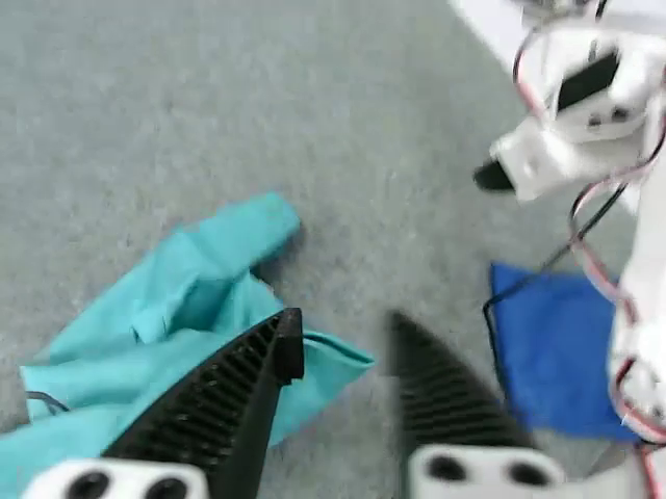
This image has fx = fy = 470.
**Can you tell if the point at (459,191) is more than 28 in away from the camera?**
no

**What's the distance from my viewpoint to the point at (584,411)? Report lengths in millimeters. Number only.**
375

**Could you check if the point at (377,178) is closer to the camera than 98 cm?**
yes

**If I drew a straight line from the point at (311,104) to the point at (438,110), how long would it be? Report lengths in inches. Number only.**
5.5

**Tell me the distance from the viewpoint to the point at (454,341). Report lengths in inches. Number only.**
15.1

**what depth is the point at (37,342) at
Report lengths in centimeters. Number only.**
31.9

